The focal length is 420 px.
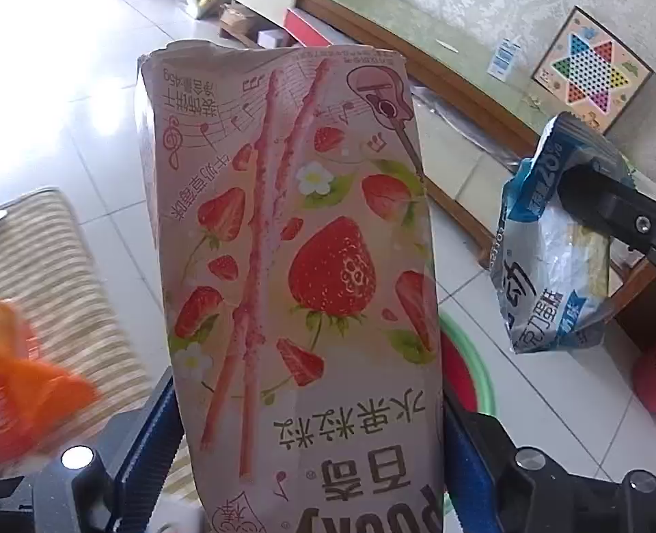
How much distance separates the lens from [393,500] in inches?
3.30

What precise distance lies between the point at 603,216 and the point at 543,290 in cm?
3.6

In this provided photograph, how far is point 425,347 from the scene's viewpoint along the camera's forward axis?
0.095 meters

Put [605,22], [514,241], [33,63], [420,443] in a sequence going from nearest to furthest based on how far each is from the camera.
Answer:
[420,443], [514,241], [605,22], [33,63]

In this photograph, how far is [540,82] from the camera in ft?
3.624

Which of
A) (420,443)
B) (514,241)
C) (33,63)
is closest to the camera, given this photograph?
(420,443)

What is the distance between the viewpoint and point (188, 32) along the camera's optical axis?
1.665 metres

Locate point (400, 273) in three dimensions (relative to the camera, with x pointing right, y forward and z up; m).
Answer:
(0.017, 0.098, -0.002)

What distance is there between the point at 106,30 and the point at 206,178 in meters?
2.074

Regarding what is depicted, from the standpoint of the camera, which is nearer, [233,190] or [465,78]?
[233,190]

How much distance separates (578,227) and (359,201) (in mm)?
94

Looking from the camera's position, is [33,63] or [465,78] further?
[33,63]

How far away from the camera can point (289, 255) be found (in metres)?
0.097

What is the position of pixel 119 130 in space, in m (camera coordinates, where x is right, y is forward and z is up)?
(-0.616, 1.095, 0.407)

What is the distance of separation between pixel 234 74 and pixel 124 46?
182.3 cm

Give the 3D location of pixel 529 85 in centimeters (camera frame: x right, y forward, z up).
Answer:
(59.9, 105.4, 52.9)

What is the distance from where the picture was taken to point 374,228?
0.100 m

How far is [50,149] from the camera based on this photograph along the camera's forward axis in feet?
3.214

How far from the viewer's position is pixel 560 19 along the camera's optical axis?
979 millimetres

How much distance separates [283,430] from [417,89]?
1158 millimetres

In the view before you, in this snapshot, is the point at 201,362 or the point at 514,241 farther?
the point at 514,241

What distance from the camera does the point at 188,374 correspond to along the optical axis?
92mm
